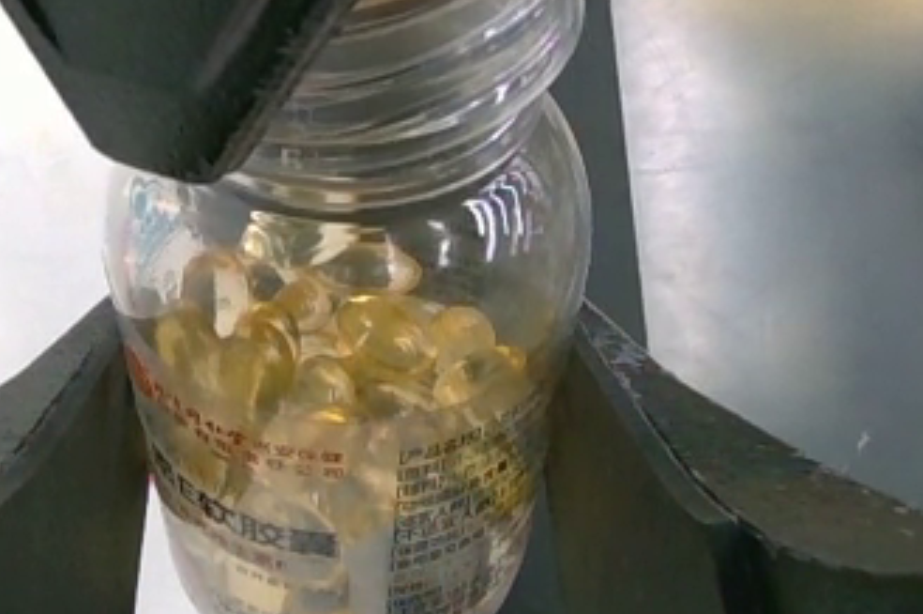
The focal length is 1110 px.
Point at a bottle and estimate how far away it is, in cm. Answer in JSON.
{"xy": [350, 308], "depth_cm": 10.1}
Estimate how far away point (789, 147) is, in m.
0.453
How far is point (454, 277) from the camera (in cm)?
10.3
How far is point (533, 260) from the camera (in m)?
0.108
